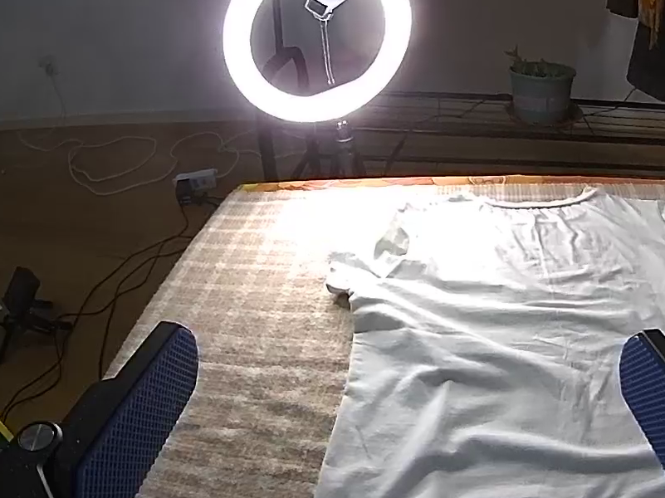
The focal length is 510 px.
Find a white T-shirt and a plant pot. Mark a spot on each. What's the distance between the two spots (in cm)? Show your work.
White T-shirt: pixel (491, 471), depth ≈ 33.8 cm
Plant pot: pixel (542, 100), depth ≈ 109.3 cm
Difference in the image plane ≈ 47.1 cm
Depth difference = 109.3 − 33.8 = 75.5 cm
Total distance = √(difference in the image plane² + depth difference²) = √(47.1² + 75.5²) = 89.0 cm
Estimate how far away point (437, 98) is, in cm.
128.9
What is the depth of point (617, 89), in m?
1.616
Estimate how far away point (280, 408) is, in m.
0.411
